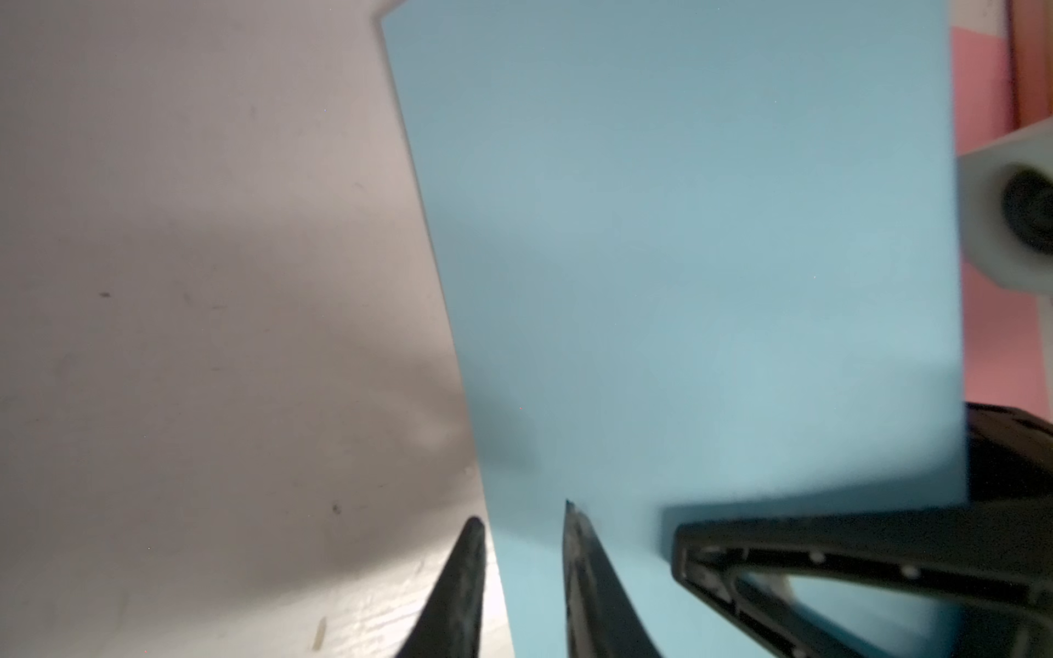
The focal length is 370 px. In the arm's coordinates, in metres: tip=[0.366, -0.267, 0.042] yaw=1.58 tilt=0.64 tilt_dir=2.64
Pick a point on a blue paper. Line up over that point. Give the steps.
Blue paper: pixel (711, 256)
Going straight down, the gripper lands at: (503, 502)
Gap right in the image ≈ 0.040 m
Gap up in the image ≈ 0.064 m
Image right, in the arm's axes = (cos(yaw), sin(yaw)) = (cos(1.58), sin(1.58)) = (-0.009, 1.000)
Image up, in the arm's axes = (-sin(yaw), cos(yaw)) = (-1.000, -0.009)
Move = gap right × image right + gap up × image up = 0.040 × (-0.009, 1.000) + 0.064 × (-1.000, -0.009) = (-0.064, 0.039) m
New position = tip + move = (0.366, -0.267) + (-0.064, 0.039) = (0.302, -0.228) m
Distance to move = √((-0.064)² + 0.039²) = 0.075 m
Lined up to begin with (within 0.02 m)? 0.075 ≥ 0.02, so no
